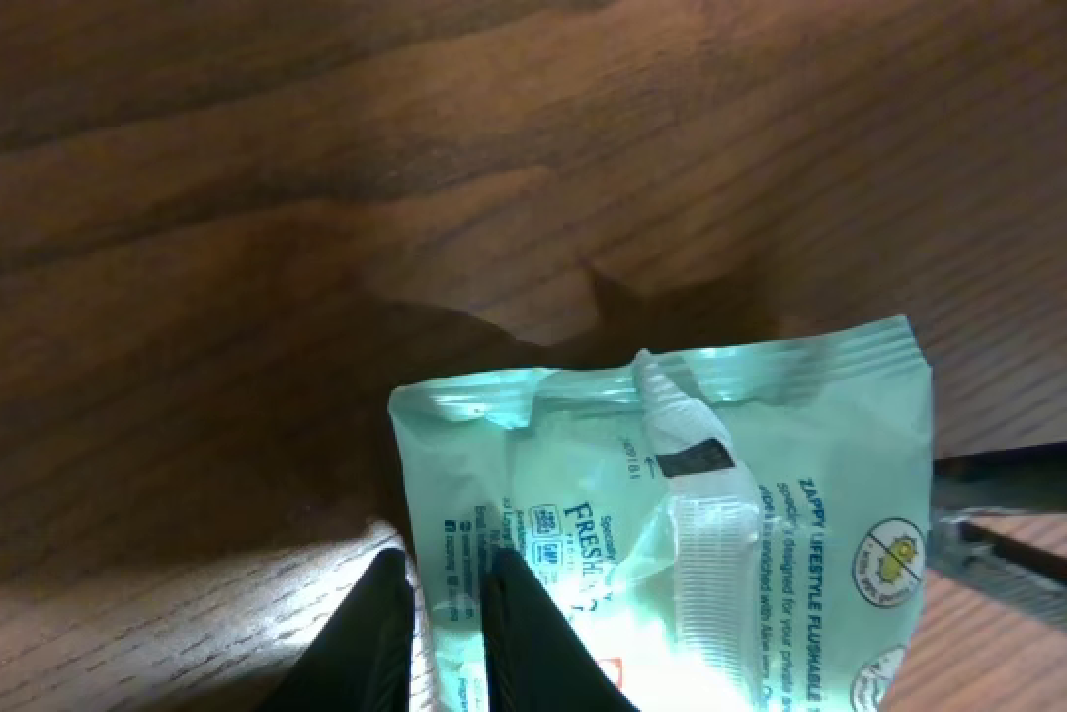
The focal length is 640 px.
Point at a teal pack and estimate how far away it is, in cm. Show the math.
Pixel: (536, 445)
Endpoints: (422, 576), (927, 508)
Size in pixels = √((927 - 422)² + (576 - 508)²) = 510 px
True size ≈ 7.5 cm
Distance = focal length · true size / size in pixels = 640 · 7.5 / 510 = 9.4 cm
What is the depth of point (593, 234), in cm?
10.5
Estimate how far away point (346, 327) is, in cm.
9.8
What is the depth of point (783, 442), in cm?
9.5
